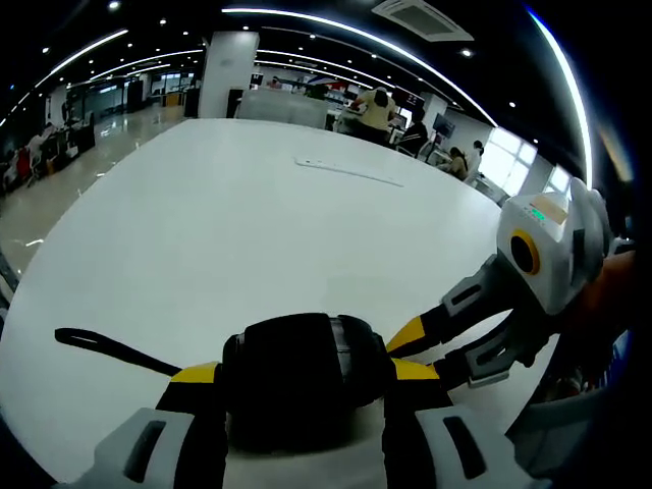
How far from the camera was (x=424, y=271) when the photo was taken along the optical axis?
27.5 cm

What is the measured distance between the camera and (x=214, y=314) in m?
0.160

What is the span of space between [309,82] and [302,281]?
21.921ft

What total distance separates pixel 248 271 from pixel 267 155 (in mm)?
360

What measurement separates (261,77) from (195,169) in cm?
632.3

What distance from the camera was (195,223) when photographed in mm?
231

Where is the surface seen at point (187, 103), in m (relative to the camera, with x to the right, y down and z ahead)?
(-3.029, -3.727, 3.531)

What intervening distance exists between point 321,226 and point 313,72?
6.731 metres

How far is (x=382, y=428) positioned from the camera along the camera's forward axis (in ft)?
0.395

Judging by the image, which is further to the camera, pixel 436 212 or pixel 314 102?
pixel 314 102

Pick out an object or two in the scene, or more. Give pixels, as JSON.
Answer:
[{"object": "black strap", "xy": [112, 349]}]

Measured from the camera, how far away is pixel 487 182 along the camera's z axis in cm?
388.4

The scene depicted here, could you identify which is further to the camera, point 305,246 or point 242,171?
point 242,171

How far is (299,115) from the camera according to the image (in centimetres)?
98.2

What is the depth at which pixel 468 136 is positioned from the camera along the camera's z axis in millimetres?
4445

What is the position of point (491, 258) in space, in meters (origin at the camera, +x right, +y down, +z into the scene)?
(0.154, 0.000, 0.140)

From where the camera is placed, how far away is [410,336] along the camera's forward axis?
0.153 m

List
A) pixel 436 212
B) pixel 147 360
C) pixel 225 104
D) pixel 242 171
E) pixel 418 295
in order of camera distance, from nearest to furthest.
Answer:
pixel 147 360, pixel 418 295, pixel 242 171, pixel 436 212, pixel 225 104
